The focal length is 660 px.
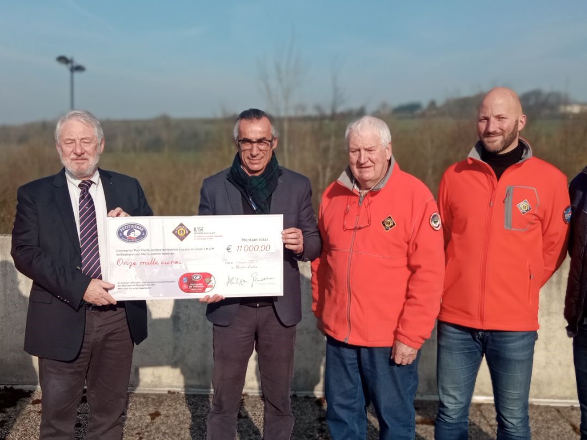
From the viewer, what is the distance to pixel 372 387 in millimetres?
3654

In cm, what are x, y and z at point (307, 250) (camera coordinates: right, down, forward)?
(8, 18, 372)

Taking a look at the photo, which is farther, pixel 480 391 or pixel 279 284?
pixel 480 391

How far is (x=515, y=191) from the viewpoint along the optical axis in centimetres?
342

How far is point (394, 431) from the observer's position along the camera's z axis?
365cm

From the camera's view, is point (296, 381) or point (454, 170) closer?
point (454, 170)

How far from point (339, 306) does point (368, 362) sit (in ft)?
1.14

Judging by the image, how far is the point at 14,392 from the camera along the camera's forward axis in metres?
5.70

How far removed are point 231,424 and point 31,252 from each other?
59.9 inches

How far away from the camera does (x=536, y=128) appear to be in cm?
1385

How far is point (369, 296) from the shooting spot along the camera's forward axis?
356cm

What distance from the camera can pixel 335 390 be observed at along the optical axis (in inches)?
149

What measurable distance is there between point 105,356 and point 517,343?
223 centimetres

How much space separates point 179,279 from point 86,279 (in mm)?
508

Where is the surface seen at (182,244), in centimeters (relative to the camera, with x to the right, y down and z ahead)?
(-63, 14, 368)

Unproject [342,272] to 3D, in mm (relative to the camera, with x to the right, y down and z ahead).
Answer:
(271, 292, 3634)

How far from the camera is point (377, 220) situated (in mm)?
3538

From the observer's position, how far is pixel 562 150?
12957 mm

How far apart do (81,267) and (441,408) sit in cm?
214

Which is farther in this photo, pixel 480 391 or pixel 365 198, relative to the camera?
pixel 480 391

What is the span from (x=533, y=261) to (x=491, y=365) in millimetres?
602
